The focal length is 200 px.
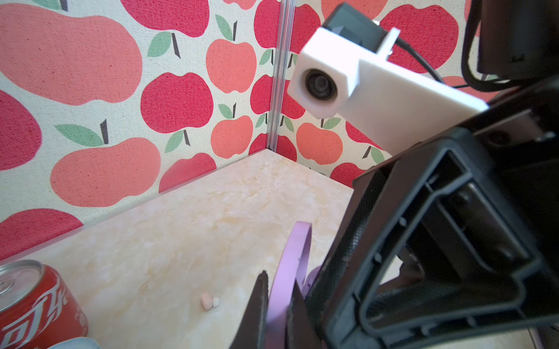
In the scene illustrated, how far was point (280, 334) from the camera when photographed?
0.067m

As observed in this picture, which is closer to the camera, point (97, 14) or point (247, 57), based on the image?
point (97, 14)

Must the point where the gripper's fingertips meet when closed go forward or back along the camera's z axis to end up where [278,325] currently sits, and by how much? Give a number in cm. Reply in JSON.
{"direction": "back", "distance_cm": 2.7}

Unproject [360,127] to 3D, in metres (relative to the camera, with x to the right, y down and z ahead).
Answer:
(0.046, -0.022, 0.107)

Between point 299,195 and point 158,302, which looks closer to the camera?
point 158,302

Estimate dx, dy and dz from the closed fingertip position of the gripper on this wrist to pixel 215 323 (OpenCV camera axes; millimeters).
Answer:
(-84, 151, 179)

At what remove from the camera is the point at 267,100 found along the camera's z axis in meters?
0.750

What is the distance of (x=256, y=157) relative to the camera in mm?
714

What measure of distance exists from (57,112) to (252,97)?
47.7cm

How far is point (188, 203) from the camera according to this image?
0.468m

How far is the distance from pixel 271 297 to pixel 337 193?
0.548 meters

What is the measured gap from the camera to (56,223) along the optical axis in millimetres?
367

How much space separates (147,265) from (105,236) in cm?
11.1

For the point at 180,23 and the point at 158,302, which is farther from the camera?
the point at 180,23

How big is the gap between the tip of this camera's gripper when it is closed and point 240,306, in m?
0.254

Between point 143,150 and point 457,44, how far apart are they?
0.749m

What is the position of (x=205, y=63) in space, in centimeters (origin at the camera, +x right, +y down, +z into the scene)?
(-18.1, -26.1, 50.5)

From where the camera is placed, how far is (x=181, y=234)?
392mm

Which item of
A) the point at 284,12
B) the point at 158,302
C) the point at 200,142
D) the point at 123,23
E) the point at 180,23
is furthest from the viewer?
the point at 284,12

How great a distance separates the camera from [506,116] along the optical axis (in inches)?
2.82

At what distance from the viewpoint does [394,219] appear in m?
0.071

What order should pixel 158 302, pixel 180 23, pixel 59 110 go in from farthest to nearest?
pixel 180 23
pixel 59 110
pixel 158 302

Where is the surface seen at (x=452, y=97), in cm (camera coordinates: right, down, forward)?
(6.9, -2.7, 7.6)

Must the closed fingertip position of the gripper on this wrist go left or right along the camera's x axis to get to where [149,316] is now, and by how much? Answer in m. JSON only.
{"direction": "left", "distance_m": 0.175}

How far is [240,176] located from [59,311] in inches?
16.87

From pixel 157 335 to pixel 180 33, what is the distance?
52.5 centimetres

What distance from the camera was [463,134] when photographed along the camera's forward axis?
0.072 m
